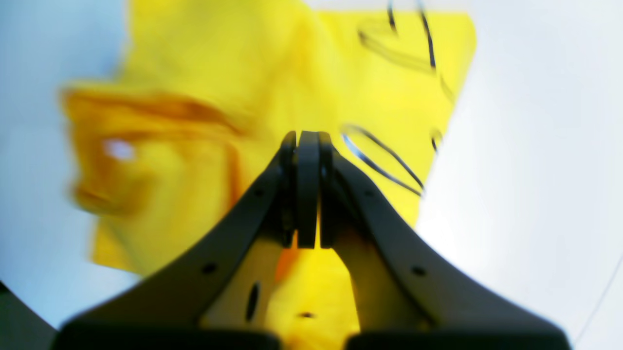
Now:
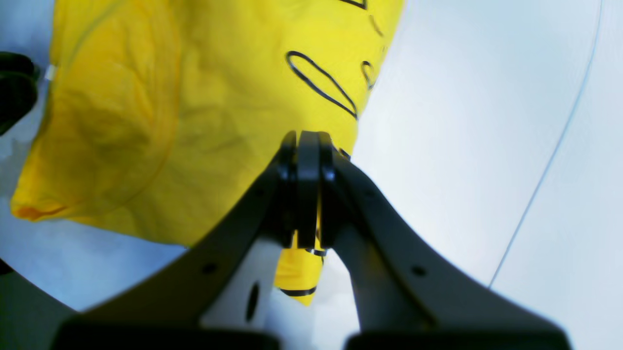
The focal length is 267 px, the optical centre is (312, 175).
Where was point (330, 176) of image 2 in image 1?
on the gripper
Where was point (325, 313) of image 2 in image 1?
out of view
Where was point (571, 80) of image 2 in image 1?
out of view
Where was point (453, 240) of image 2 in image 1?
hidden
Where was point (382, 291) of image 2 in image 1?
on the gripper
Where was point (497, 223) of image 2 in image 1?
[584, 305]
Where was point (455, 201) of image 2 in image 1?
[531, 279]
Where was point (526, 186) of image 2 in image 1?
[621, 262]
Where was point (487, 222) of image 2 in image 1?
[571, 304]
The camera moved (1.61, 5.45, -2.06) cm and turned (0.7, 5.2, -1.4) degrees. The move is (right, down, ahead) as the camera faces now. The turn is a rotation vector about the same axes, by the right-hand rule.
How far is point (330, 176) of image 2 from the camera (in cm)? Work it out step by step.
Match in image 1: it moves with the camera, so can't triangulate
Depth ≈ 9.1 cm
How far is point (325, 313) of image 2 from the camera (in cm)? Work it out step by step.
Match in image 1: out of view, so can't triangulate
Depth ≈ 21.3 cm
